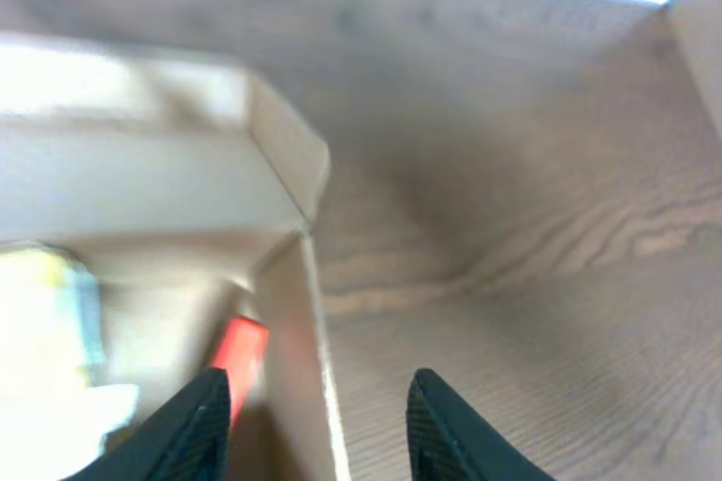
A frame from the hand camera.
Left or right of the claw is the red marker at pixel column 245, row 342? Left.
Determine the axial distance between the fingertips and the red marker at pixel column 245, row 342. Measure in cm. Approx. 12 cm.
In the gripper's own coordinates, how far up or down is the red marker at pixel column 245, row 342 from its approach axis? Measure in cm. 8 cm down.
